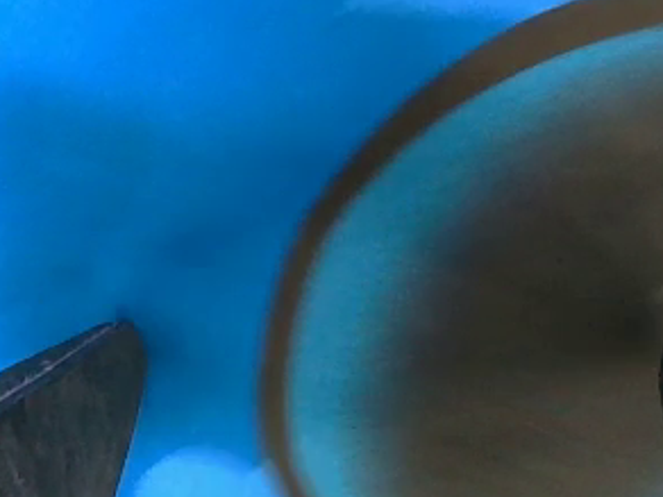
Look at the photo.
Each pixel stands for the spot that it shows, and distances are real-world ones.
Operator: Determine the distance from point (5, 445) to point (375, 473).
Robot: 7.5cm
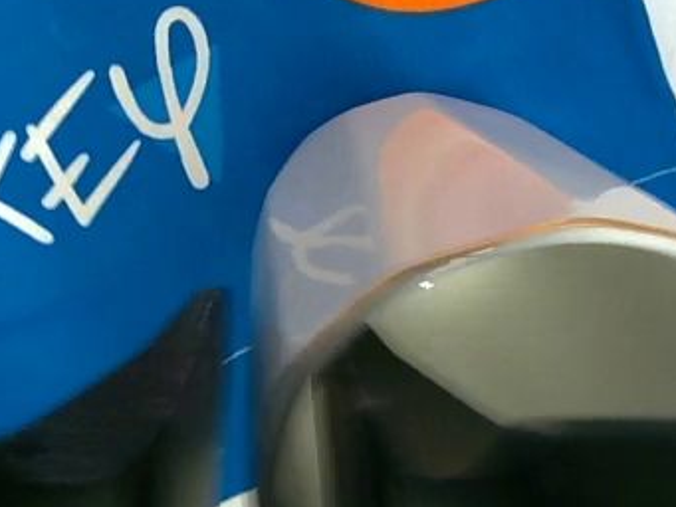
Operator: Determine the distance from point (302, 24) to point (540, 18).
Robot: 6.2cm
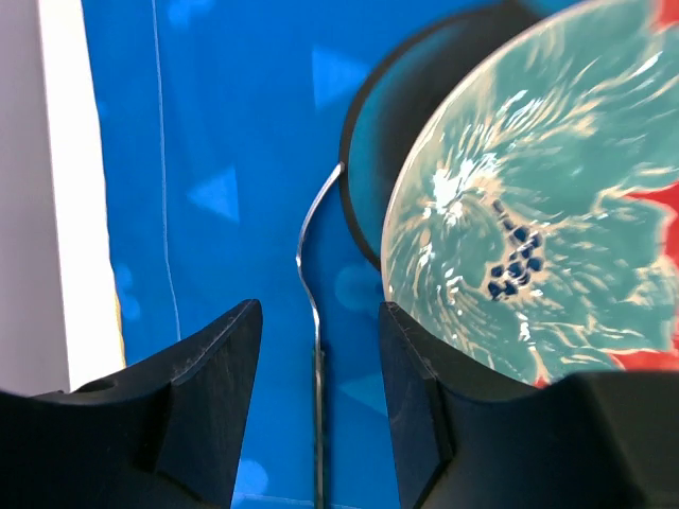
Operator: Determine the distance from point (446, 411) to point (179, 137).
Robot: 22.5cm
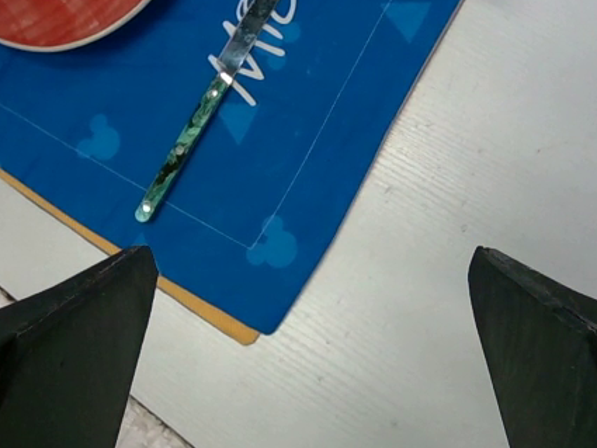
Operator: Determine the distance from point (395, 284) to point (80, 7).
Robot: 30.4cm
